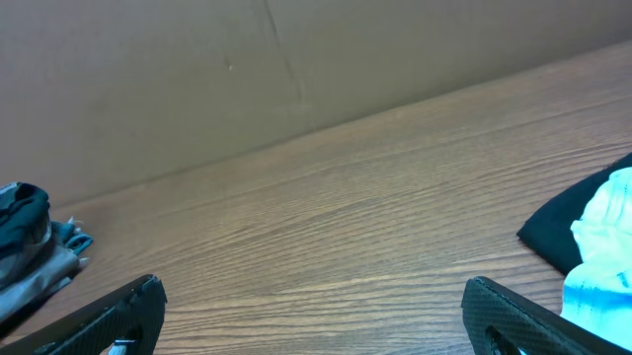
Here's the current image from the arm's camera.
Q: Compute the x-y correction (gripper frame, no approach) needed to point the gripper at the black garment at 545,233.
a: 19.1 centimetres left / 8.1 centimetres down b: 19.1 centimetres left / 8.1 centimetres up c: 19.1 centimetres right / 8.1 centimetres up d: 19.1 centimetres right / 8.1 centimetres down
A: d
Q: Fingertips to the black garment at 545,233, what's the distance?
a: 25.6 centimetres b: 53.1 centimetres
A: a
